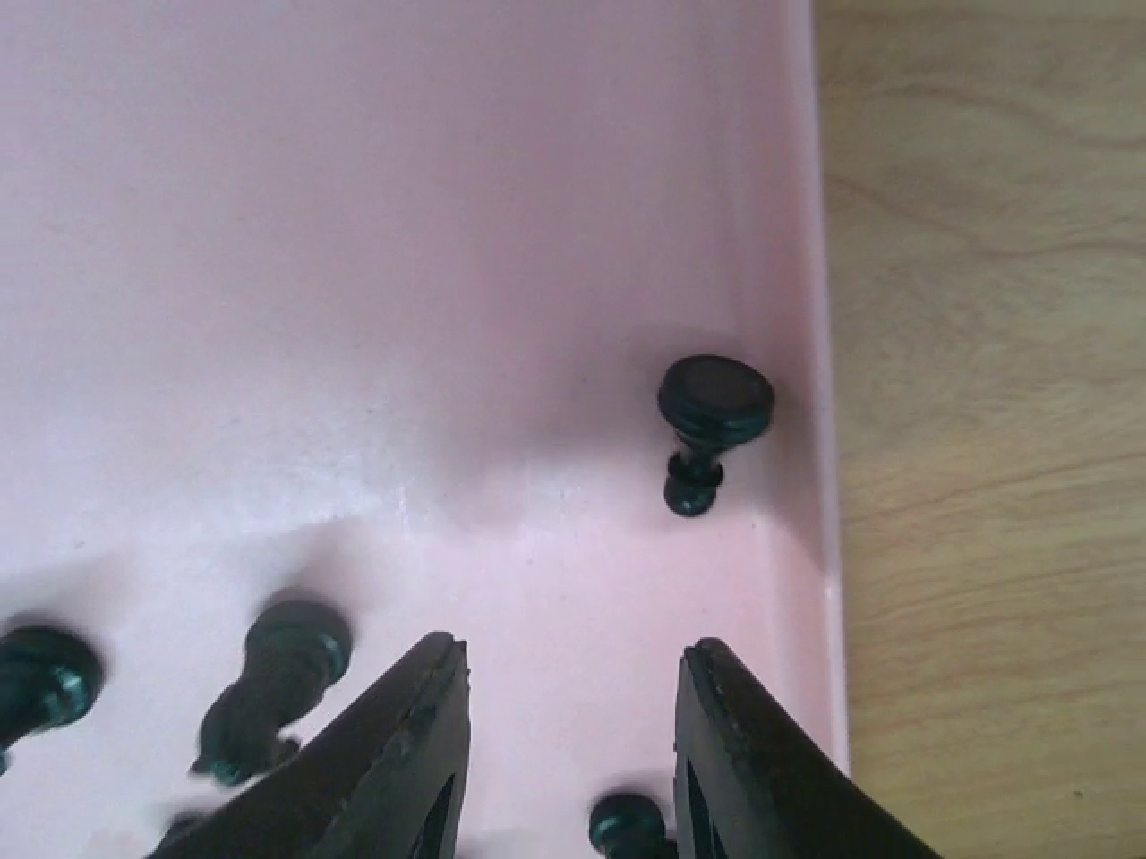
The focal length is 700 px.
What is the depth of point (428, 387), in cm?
10.4
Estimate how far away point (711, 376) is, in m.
0.100
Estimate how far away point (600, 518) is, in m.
0.115
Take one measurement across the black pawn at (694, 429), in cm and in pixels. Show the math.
Physical size ≈ 2.0 cm
Edge pixels: (668, 467), (743, 363)
Size in the image = sqrt((743 - 668)^2 + (467 - 363)^2) = 128 px
